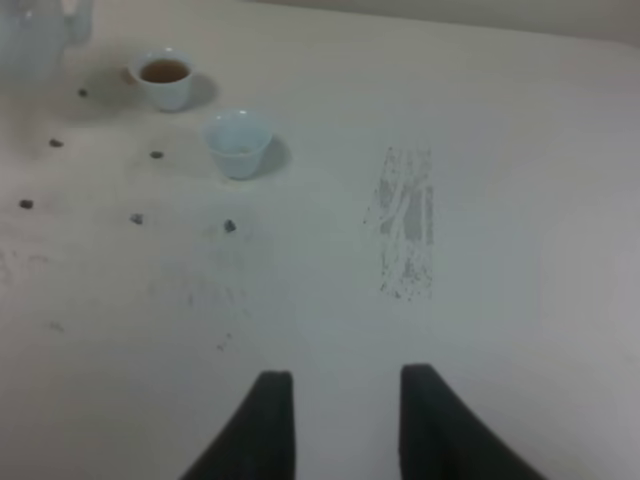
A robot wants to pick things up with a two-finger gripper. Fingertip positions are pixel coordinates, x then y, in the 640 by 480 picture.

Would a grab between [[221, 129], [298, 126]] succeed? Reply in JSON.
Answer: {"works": false, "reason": "slips"}

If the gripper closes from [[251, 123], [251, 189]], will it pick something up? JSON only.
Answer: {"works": true}

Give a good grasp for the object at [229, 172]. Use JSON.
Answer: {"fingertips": [[192, 159], [284, 150]]}

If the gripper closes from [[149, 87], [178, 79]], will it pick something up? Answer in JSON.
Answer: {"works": false, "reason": "too_narrow"}

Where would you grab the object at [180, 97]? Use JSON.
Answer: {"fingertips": [[126, 97], [208, 84]]}

